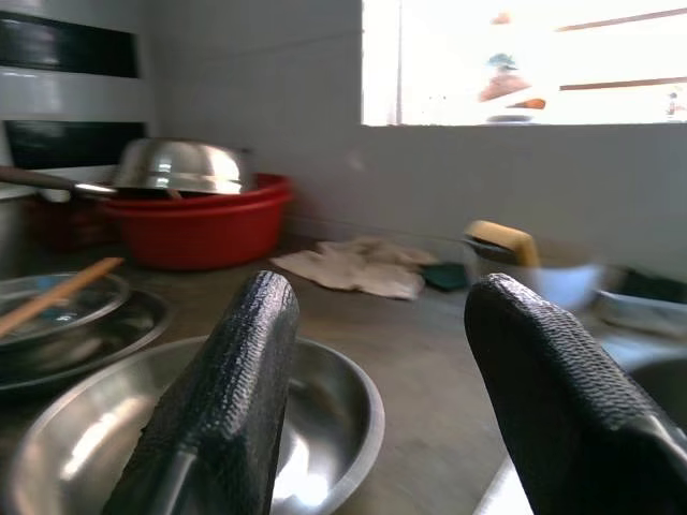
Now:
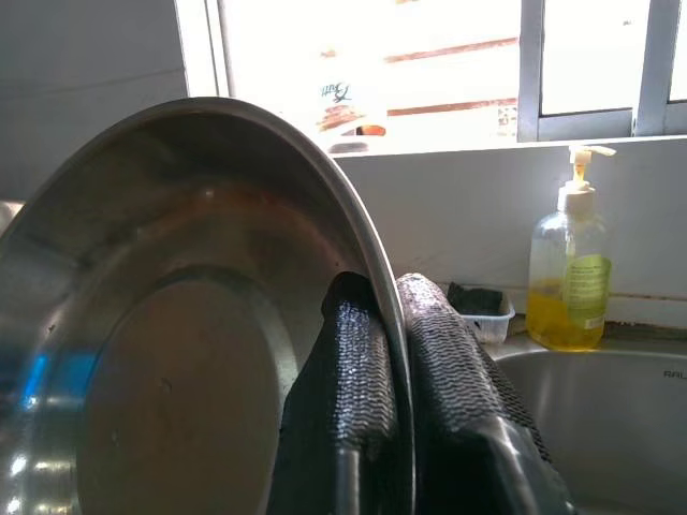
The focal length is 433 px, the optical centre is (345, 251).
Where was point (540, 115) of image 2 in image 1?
out of view
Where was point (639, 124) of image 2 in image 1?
out of view
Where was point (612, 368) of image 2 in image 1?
out of view
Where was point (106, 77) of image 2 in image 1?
[287, 40]
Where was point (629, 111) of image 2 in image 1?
out of view
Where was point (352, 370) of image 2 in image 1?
moved
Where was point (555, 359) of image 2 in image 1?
out of view
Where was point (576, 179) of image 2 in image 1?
out of view
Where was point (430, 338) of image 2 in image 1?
on the gripper
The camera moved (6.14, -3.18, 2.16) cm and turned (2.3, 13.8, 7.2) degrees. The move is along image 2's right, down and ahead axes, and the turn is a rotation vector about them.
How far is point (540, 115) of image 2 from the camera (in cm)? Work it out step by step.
Same point in image 1: out of view, so can't triangulate
Estimated depth ~ 52.7 cm
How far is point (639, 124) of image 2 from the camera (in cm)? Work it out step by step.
Same point in image 1: out of view, so can't triangulate
Estimated depth ~ 46.2 cm
